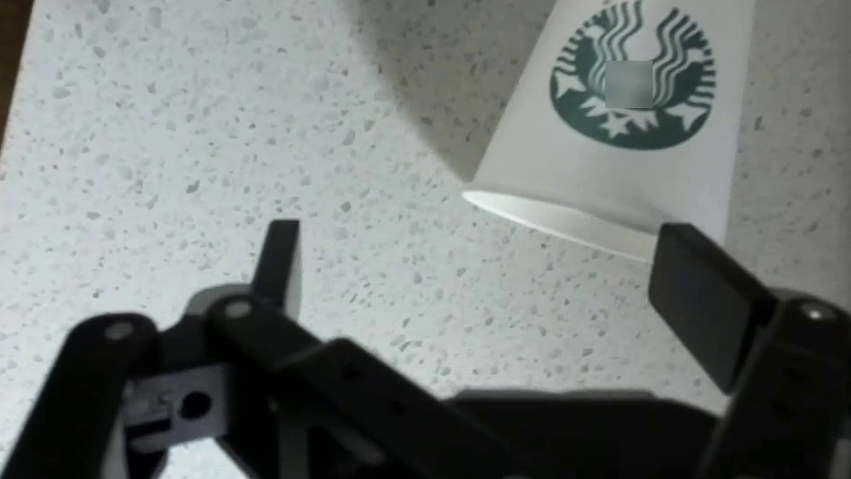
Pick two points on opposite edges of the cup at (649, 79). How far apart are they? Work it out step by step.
True size ≈ 5.6 cm
Edges: (536, 44), (740, 108)
Size in pixels = √((740 - 536)² + (108 - 44)²) = 214 px
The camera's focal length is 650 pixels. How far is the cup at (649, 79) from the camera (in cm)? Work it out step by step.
Depth = focal length × true size / size in pixels = 650 × 5.6 / 214 = 17.0 cm
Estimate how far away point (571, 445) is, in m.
0.09
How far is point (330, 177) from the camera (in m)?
0.22
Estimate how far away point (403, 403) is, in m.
0.09
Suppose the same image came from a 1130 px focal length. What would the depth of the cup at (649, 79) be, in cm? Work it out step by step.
Depth = focal length × true size / size in pixels = 1130 × 5.6 / 214 = 29.6 cm
